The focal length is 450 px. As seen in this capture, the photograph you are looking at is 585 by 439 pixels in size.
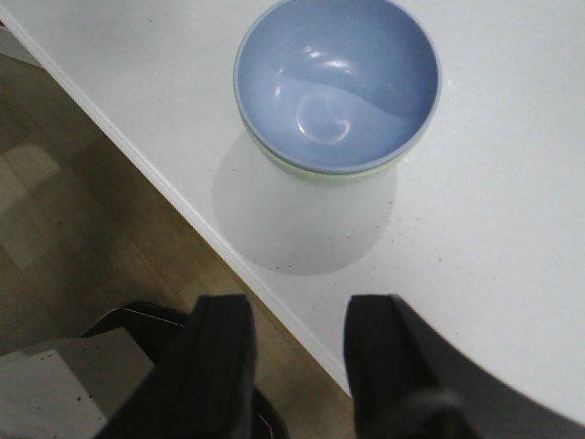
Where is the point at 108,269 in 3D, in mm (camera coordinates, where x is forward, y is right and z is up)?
(1170, -488, -154)

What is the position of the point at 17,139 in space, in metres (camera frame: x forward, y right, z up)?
(1.328, -0.818, 0.207)

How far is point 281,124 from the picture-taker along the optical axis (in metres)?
0.337

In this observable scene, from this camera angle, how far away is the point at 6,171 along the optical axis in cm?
129.2

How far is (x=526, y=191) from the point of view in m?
0.330

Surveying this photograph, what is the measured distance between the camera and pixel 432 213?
329mm

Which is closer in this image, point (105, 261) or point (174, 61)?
point (174, 61)

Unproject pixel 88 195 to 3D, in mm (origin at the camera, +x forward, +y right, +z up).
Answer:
(1249, -576, 41)

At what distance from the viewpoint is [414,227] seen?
1.069 ft

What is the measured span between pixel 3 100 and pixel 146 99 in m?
1.287

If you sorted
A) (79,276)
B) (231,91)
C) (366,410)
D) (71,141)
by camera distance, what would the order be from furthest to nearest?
(71,141), (79,276), (231,91), (366,410)

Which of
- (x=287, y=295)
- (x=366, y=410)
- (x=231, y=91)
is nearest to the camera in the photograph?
(x=366, y=410)

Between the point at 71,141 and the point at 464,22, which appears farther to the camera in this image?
the point at 71,141

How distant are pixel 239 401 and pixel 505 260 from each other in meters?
0.283

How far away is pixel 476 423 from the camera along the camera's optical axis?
65 millimetres

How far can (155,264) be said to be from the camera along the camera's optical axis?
3.815 feet

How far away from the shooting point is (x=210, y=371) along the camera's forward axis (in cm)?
7.7

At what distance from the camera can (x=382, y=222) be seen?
329 millimetres

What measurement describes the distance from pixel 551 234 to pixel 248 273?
21.6cm

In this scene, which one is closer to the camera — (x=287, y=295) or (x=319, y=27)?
(x=287, y=295)

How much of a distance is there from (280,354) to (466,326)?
796 millimetres

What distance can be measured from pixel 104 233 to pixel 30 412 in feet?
2.175

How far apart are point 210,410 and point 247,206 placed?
0.274 m
